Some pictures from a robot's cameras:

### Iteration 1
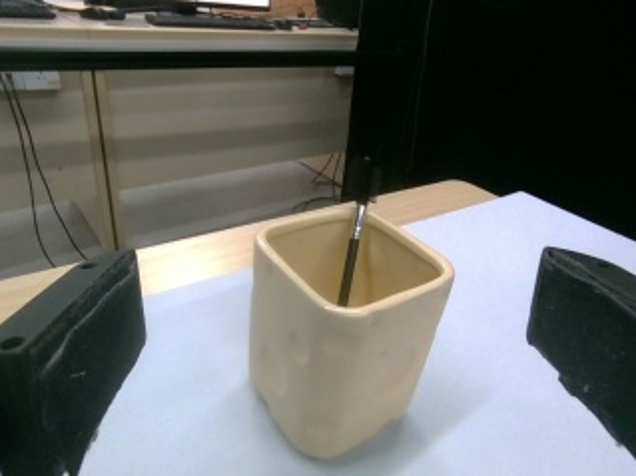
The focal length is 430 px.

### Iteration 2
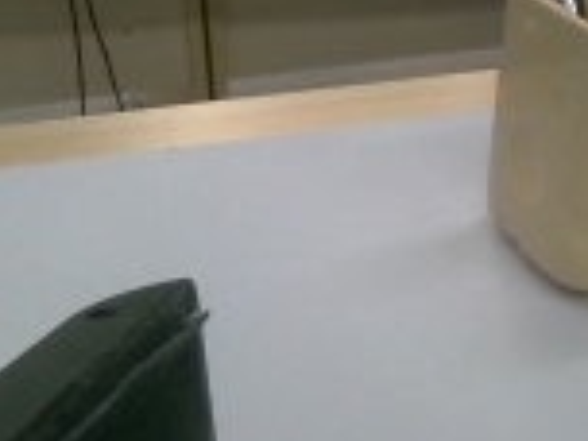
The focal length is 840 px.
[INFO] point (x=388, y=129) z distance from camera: 45.0 centimetres
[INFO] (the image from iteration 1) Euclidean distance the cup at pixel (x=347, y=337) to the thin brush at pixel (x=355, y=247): 7.8 centimetres
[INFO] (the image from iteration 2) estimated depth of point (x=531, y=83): 30.2 centimetres
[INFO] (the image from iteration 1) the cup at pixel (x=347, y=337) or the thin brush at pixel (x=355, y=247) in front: the cup
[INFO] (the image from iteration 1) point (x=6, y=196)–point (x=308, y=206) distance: 114.9 centimetres
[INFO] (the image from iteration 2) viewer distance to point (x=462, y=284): 32.9 centimetres
